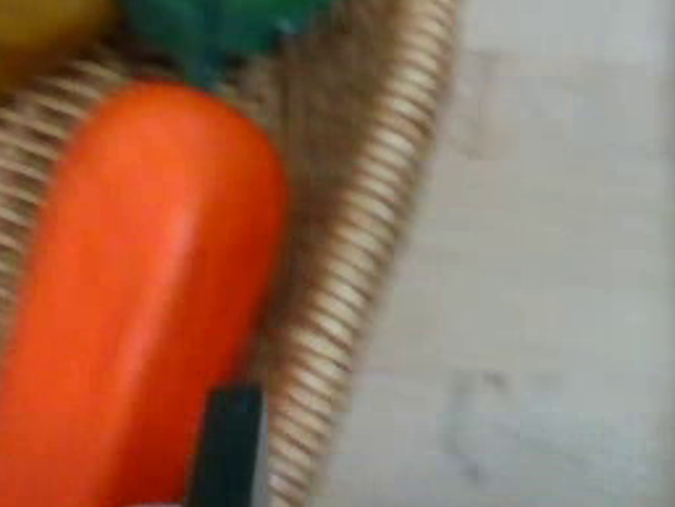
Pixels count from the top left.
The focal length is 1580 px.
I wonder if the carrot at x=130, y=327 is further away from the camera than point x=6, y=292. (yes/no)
No.
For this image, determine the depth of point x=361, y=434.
The depth of point x=361, y=434 is 12.2 inches.
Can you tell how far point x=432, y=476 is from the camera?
From the lens, point x=432, y=476 is about 12.1 inches away.
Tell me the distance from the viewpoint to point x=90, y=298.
The distance from the camera to point x=90, y=298 comes out to 11.0 inches.
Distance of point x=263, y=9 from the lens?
The depth at point x=263, y=9 is 12.1 inches.
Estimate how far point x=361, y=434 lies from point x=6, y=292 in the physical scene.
The straight-line distance between point x=6, y=292 and point x=361, y=434 is 3.2 inches.
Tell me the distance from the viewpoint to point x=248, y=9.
Point x=248, y=9 lies at roughly 12.1 inches from the camera.
